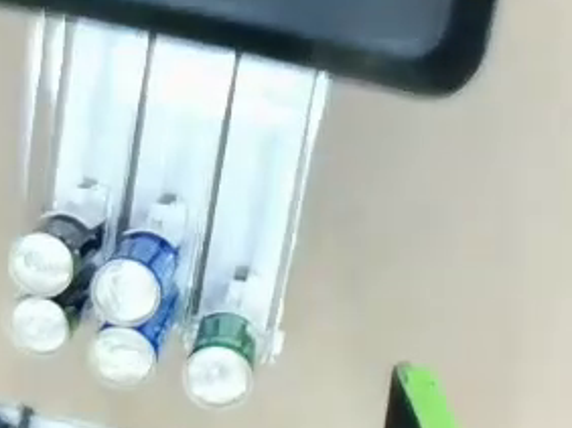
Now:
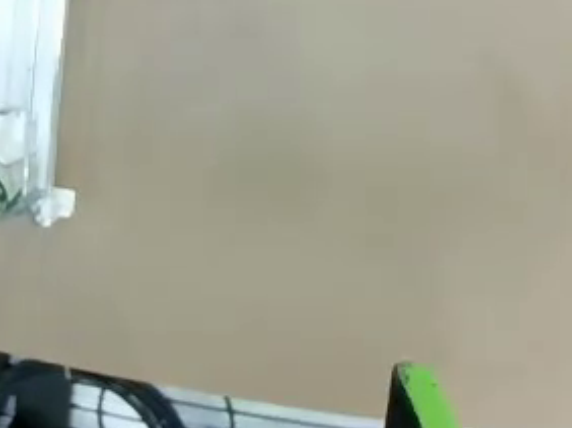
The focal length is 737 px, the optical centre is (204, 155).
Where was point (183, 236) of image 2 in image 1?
[366, 369]
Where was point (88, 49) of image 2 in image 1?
[308, 229]
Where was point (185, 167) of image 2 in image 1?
[375, 320]
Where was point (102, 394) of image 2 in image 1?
out of view
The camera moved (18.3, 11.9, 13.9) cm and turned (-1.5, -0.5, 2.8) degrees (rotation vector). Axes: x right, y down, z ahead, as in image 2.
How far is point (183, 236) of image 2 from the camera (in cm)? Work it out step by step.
Same point in image 1: (366, 369)
Lens distortion: too large to triangulate
Estimated depth ≈ 52.6 cm
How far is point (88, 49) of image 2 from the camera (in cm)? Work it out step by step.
Same point in image 1: (308, 229)
Lens distortion: small
Corrected for the turn = (308, 229) rotated by (1.5, 0.5, -2.8) degrees = (317, 204)
Parallax in x = 317 − 88 = 229 px
Pixels from centre = 317 − 204 = 113 px
Depth = (focal length × move right − pixels from centre × move ahead) ÷ parallax = (737 × 18.3 − 113 × 13.9) ÷ 229 = (13487.1 − 1570.7) ÷ 229 = 11916.4 ÷ 229 = 52.0 cm
